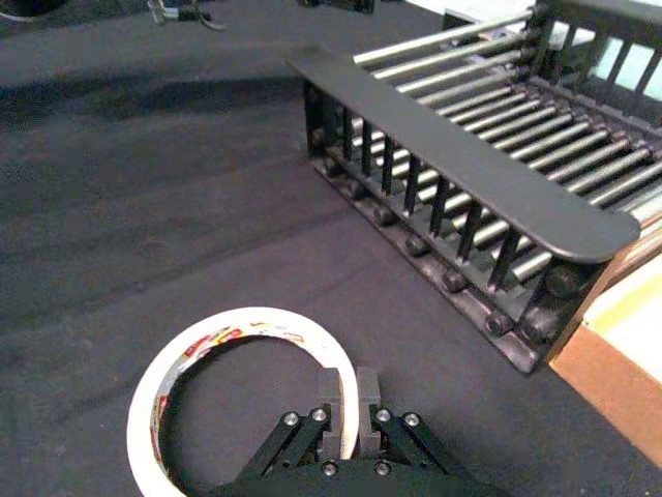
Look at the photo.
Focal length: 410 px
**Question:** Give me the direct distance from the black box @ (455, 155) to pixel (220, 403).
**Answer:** They're about 15.1 cm apart.

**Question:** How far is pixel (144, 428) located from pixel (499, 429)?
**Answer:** Estimated: 14.8 cm.

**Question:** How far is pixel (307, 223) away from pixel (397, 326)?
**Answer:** Around 10.0 cm.

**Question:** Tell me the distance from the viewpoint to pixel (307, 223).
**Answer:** Somewhere near 27.6 cm.

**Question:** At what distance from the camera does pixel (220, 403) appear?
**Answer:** That's 18.7 cm.

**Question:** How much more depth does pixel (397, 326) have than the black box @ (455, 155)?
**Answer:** Approximately 4.8 cm.

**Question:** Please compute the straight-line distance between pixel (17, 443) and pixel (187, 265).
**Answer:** Roughly 11.7 cm in a straight line.

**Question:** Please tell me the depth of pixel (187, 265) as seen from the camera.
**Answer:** Maybe 25.2 cm.

